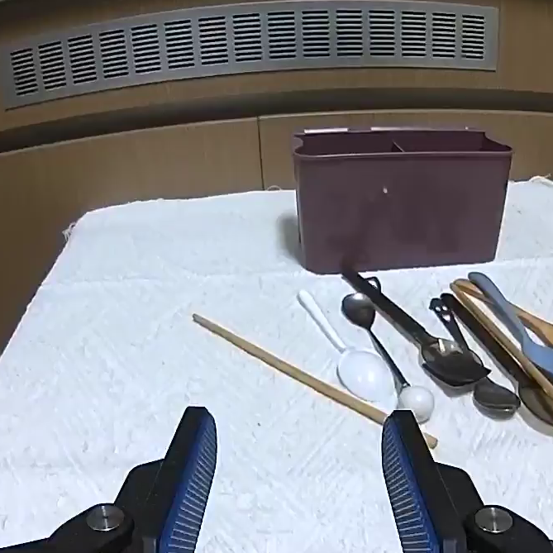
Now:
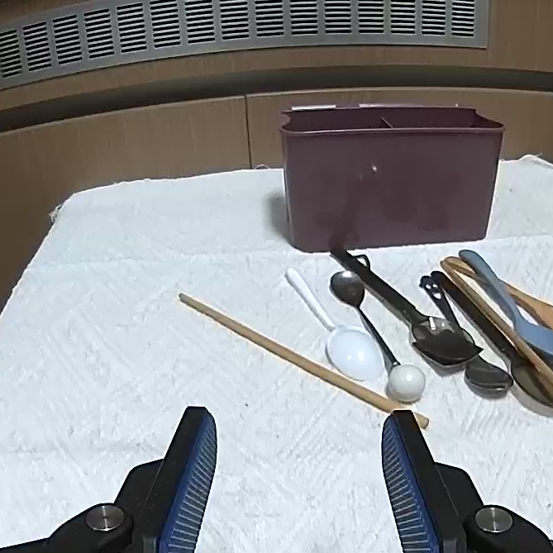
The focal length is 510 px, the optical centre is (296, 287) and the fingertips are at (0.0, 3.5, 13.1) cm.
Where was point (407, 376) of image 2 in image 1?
[416, 397]
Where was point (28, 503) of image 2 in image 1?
[42, 517]
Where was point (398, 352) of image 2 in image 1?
[407, 373]
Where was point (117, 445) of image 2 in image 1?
[131, 462]
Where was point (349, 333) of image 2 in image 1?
[359, 354]
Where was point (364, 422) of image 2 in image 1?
[373, 442]
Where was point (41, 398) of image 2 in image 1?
[56, 413]
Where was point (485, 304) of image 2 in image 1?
[494, 326]
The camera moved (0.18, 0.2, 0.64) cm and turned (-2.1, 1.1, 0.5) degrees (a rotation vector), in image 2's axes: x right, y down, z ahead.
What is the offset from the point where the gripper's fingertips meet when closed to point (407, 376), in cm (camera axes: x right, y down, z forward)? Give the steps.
In image 1: (416, 397)
Lens distortion: small
With the camera's turn undone = (416, 397) rotated by (2.1, -1.1, -0.5) degrees = (406, 376)
Shift in x = 406 - 407 = -1 px, too small to triangulate
Depth: about 28.6 cm
Right of the camera: about 6.4 cm
Down from the camera: about 5.1 cm
From the fingertips = (right, down, depth) - fingertips = (6.4, 5.1, 28.6) - (0.0, 3.5, 13.1) = (6.4, 1.6, 15.5) cm
Would closing now pinch that exact spot? no
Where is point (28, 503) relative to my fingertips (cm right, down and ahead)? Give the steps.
In image 1: (42, 517)
Lens distortion: too large to triangulate
Depth: about 22.6 cm
Right of the camera: about -14.2 cm
Down from the camera: about 11.5 cm
From the fingertips = (right, down, depth) - fingertips = (-14.2, 11.5, 22.6) - (0.0, 3.5, 13.1) = (-14.2, 8.0, 9.5) cm
Would closing now pinch that exact spot? no
